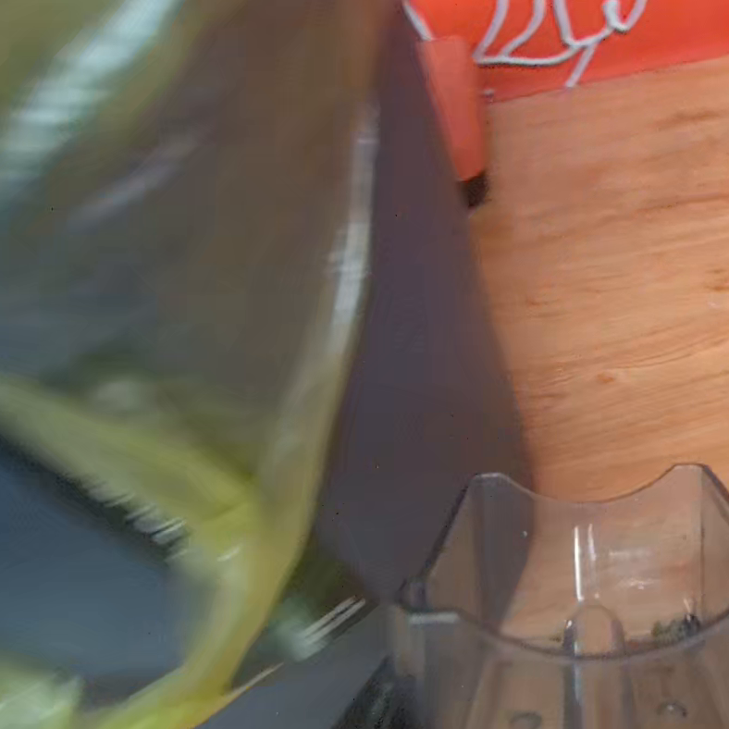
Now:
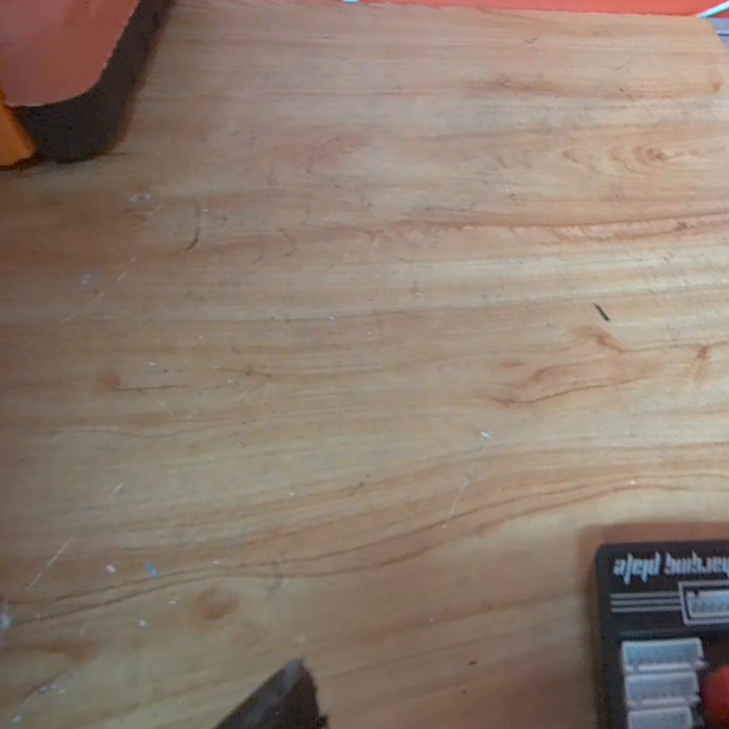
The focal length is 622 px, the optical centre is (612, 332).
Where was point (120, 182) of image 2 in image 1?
[495, 214]
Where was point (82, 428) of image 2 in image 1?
[526, 320]
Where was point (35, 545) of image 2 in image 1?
[526, 363]
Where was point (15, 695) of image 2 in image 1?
[541, 410]
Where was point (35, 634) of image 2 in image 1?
[540, 391]
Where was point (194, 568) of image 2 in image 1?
[593, 366]
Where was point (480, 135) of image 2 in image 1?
[674, 152]
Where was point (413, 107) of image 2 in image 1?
[631, 144]
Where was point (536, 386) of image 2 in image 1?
out of view
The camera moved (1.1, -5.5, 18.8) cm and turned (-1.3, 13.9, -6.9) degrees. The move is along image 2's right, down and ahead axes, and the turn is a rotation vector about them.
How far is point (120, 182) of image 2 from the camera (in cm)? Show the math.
In image 1: (495, 214)
Lens distortion: small, but non-square pixels can throw off triangulation
Depth ≈ 25.3 cm
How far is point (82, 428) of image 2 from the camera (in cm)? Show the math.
In image 1: (526, 320)
Lens distortion: small
Without the rotation = (526, 320) rotated by (1.3, -13.9, 6.9) degrees = (367, 284)
Disparity in x = 367 - 82 = 285 px
Pixels from centre = 367 - 612 = -245 px
Depth = (focal length · move right - pixels from centre · move ahead) / disparity = (622 · 1.1 - (-245) · 18.8) / 285 = (684.2 - (-4606)) / 285 = 5290.2 / 285 = 18.6 cm
